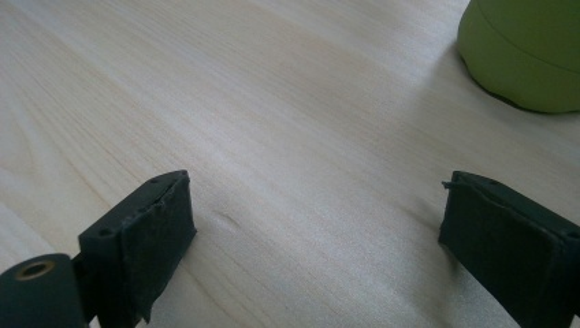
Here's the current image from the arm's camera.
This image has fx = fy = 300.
### Can you estimate how far the spot at <181, 301> is from the spot at <121, 58>?
[a] 210 mm
[b] 115 mm
b

### Using depth, how far is the spot at <148, 119> from the spot at <447, 86>?
[a] 267 mm
[b] 547 mm
[c] 131 mm
c

### Estimate the true distance between the spot at <30, 45> and the spot at <408, 60>.
[a] 90 mm
[b] 44 mm
[c] 22 mm
[d] 183 mm
d

### Say the depth of the spot at <408, 60>.
[a] 139 mm
[b] 231 mm
[c] 640 mm
[d] 385 mm
a

### How far into the scene is the spot at <30, 45>, counting from the camera?
[a] 273 mm
[b] 145 mm
[c] 514 mm
b

